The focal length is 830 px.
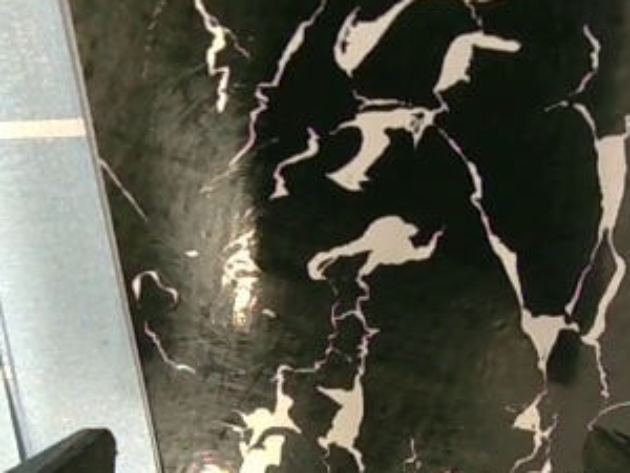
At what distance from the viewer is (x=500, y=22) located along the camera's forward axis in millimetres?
129

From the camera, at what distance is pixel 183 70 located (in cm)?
13.5

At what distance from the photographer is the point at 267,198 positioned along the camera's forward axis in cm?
14.4

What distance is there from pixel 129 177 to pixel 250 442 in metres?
0.060

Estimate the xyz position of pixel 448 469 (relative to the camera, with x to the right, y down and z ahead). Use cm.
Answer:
(2.8, 4.9, 16.6)

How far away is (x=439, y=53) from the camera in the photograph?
0.431 ft

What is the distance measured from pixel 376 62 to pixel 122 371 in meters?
0.076

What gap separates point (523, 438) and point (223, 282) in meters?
0.068

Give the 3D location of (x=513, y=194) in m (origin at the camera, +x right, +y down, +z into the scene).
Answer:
(0.034, -0.007, 0.140)

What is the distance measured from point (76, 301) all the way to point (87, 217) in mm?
18

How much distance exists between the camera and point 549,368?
154 mm

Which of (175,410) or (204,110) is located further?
(175,410)

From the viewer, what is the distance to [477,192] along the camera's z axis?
5.53 inches

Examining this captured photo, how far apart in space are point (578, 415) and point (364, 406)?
43mm

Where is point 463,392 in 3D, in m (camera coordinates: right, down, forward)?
(0.029, 0.030, 0.158)

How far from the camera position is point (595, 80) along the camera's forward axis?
131 millimetres

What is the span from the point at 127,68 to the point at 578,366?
97 millimetres

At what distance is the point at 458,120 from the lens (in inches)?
5.34

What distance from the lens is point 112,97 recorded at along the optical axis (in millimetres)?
138

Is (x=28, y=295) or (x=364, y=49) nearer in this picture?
(x=364, y=49)
